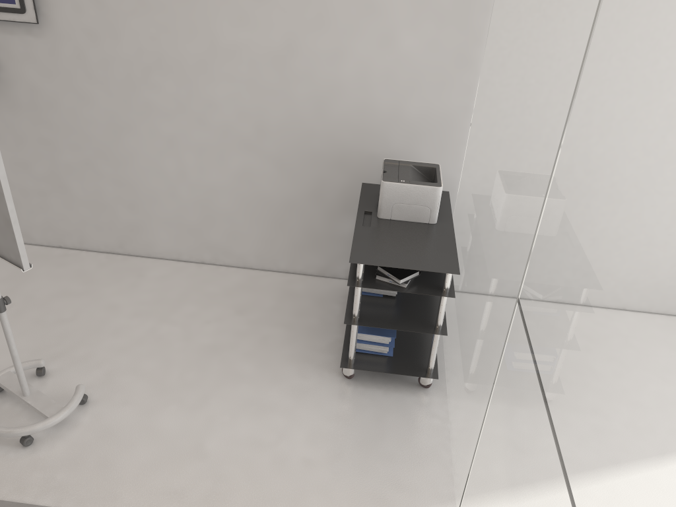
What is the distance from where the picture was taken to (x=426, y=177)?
357cm

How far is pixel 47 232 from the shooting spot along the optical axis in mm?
4446

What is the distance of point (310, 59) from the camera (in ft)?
11.7

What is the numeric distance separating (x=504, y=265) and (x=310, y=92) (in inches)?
75.0

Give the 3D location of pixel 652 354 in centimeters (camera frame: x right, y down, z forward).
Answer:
(58, 19, 108)

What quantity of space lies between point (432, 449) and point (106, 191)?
9.35 ft

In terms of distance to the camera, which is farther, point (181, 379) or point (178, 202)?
point (178, 202)

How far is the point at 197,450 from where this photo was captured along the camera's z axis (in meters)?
2.98

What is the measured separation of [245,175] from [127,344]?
135 cm

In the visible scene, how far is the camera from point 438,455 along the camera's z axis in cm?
305

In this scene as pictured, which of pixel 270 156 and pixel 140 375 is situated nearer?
pixel 140 375

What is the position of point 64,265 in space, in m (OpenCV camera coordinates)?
(-2.01, 0.09, 4.31)

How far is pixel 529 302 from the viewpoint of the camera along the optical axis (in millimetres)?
1927

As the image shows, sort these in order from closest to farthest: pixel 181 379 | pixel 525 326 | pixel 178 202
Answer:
pixel 525 326 → pixel 181 379 → pixel 178 202

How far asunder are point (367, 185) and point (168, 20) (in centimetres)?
157

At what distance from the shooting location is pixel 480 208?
3011mm

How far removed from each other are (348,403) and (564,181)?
6.67 feet

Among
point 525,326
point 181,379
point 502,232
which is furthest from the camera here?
point 181,379

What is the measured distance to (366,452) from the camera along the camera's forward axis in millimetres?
3039

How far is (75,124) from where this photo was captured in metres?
3.96

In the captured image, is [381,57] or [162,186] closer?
[381,57]

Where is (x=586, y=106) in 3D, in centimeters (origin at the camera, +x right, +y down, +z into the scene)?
(67, -40, 158)

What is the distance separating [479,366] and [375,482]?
82 cm
